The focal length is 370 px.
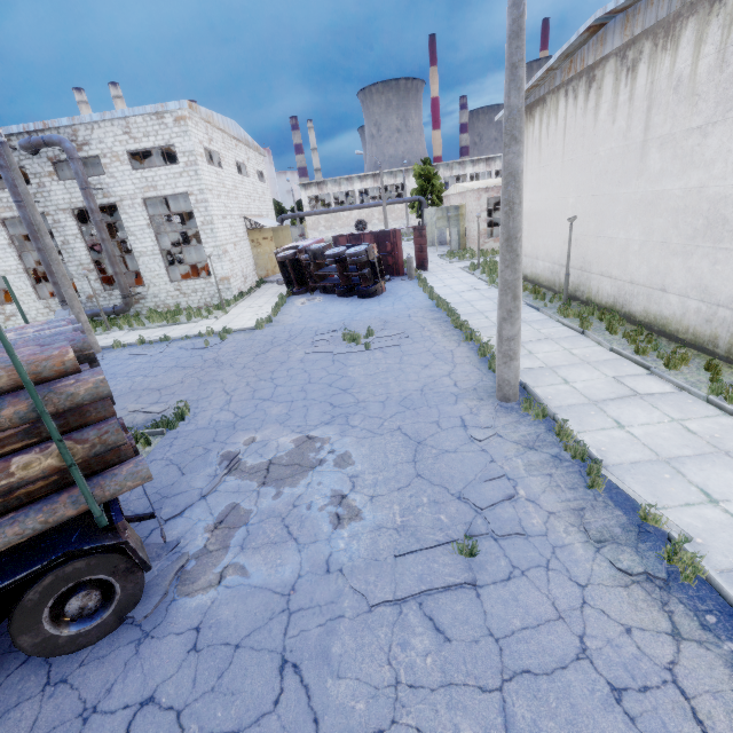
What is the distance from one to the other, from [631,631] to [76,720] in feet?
19.3

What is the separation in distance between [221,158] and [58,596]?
28.1m

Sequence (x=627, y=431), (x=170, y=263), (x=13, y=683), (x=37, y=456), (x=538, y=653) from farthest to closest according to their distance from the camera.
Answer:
(x=170, y=263), (x=627, y=431), (x=13, y=683), (x=538, y=653), (x=37, y=456)

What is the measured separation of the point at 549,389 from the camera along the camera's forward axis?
8.75m

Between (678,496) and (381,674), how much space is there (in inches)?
193

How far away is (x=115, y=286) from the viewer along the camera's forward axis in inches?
1377

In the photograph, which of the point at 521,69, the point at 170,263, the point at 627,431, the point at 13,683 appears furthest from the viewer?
the point at 170,263

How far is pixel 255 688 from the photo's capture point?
3.86m

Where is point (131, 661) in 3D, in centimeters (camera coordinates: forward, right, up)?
(427, -274, -344)

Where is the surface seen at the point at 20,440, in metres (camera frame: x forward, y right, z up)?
(3.57, -3.38, -0.72)

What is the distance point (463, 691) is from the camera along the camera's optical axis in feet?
11.8

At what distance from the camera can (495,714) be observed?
11.2 feet

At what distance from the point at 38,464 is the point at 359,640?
3825mm

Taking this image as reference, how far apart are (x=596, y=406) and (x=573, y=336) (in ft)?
14.7

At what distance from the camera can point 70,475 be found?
3908 millimetres

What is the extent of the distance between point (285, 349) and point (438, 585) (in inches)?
425

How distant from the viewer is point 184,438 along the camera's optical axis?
8852 mm

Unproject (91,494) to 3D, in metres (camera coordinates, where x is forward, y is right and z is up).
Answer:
(3.82, -2.87, -1.33)

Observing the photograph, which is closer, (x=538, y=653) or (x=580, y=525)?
(x=538, y=653)

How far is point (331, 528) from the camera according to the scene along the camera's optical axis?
571 cm

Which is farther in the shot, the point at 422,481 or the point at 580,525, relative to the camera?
the point at 422,481

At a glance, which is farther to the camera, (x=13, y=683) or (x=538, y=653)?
(x=13, y=683)

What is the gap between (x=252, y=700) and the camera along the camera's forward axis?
3766 millimetres
